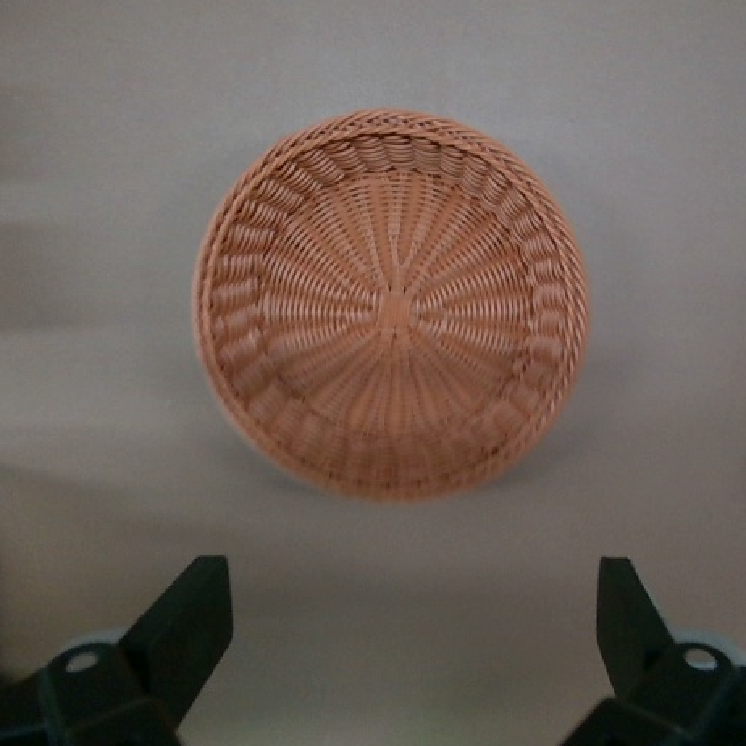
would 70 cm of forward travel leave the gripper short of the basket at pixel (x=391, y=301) no
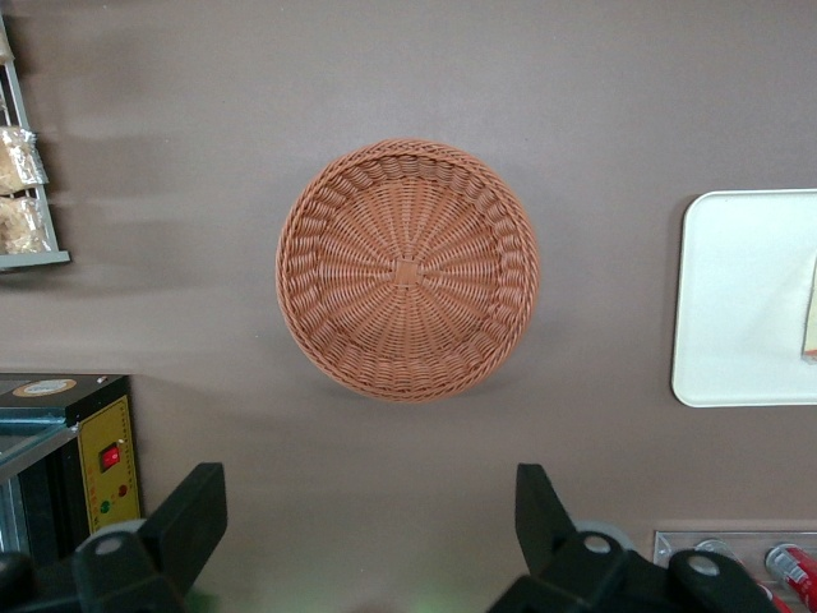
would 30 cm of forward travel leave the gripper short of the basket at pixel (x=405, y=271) yes
